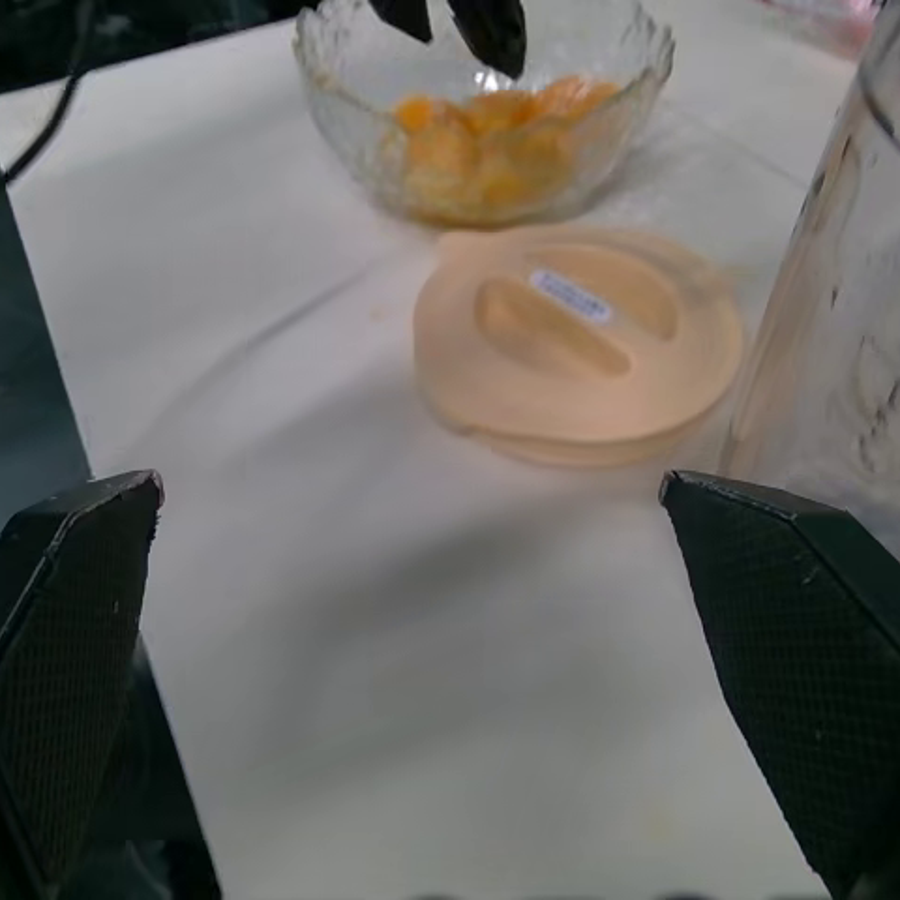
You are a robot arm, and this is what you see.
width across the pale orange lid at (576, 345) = 0.131 m
